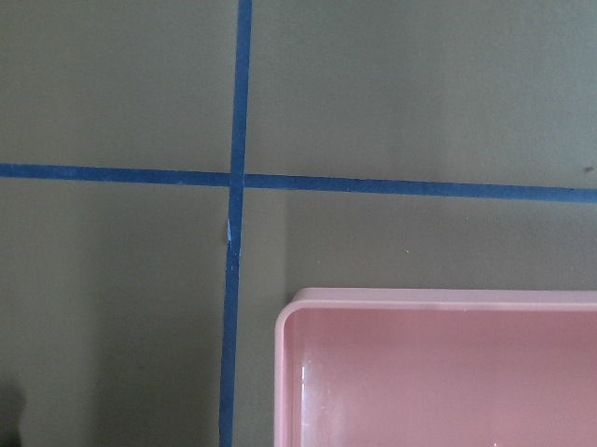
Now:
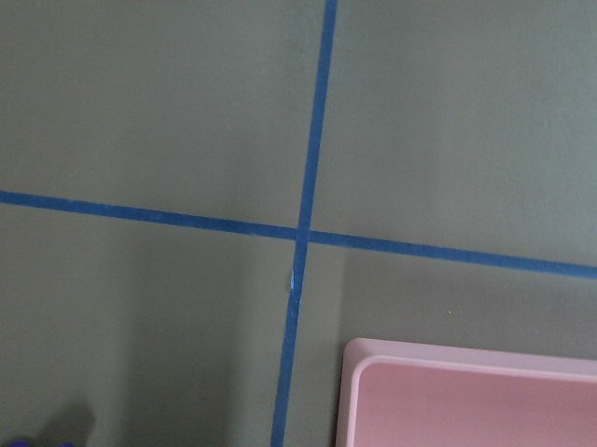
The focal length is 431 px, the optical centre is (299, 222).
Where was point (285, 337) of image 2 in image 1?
[227, 294]
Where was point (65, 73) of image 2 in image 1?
out of view
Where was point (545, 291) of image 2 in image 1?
[513, 219]
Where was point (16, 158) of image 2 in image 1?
out of view
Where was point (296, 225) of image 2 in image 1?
[228, 170]
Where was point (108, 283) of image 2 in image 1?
[25, 251]
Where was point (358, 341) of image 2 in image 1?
[304, 291]
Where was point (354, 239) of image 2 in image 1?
[294, 180]
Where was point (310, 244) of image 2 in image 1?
[245, 189]
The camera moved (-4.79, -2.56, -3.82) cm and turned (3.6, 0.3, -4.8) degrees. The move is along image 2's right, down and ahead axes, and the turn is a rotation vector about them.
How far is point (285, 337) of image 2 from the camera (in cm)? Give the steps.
Same point in image 1: (227, 294)
Lens distortion: small
Without the rotation = (227, 294) rotated by (-3.6, -0.3, 4.8) degrees = (217, 316)
Shift in x = 217 - 285 = -68 px
Pixels from centre = 217 - 299 = -82 px
Depth = (focal length * move right - pixels from centre * move ahead) / shift = (431 * (-4.79) - (-82) * (-3.82)) / (-68) = (-2064.49 - 313.24) / (-68) = -2377.73 / (-68) = 35.0 cm
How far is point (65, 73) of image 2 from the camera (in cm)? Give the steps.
Same point in image 1: out of view, so can't triangulate
Estimated depth ~ 35.9 cm
